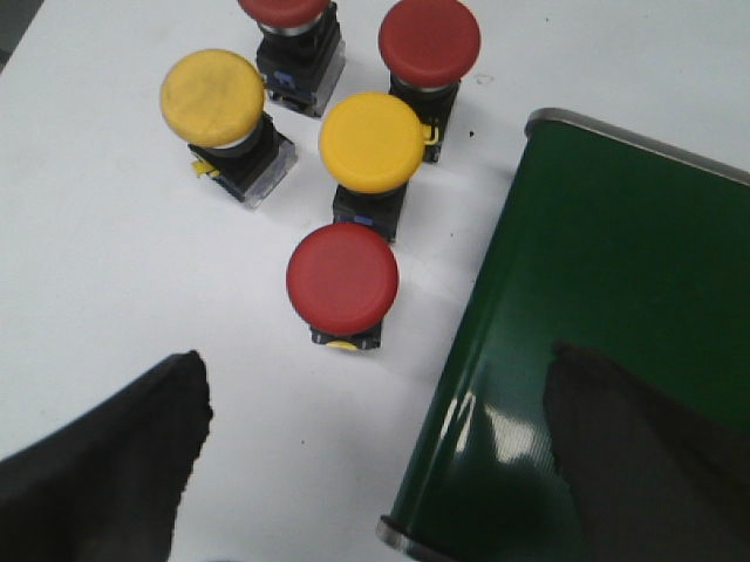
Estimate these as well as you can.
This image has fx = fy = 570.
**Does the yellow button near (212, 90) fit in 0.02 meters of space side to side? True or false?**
False

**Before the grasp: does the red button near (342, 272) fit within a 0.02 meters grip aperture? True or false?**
False

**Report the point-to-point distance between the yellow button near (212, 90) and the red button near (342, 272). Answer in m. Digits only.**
0.083

